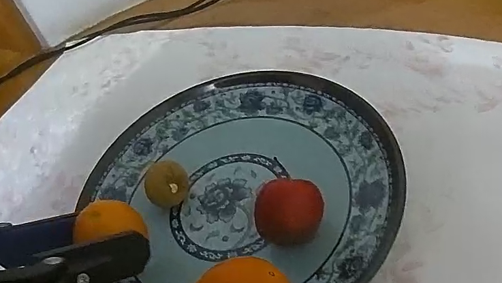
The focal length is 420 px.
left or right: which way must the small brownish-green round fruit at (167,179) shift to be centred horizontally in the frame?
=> right
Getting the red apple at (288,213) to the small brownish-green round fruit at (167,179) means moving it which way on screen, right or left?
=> left
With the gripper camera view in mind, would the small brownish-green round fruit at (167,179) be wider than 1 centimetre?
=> yes
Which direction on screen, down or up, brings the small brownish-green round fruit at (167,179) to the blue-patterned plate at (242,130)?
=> up
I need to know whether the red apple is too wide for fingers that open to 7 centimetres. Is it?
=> no
